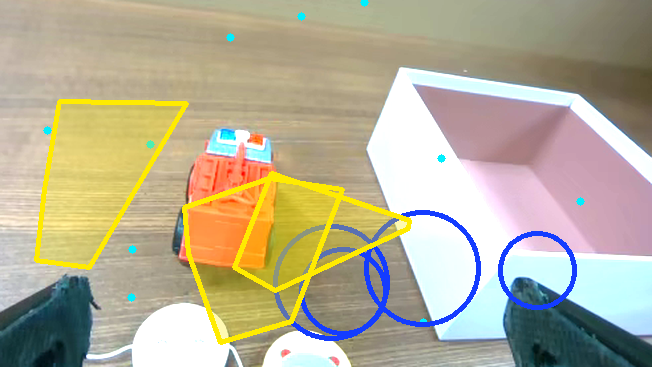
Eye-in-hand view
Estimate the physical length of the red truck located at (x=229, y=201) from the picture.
8.4 cm
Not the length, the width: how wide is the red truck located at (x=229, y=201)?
4.9 cm
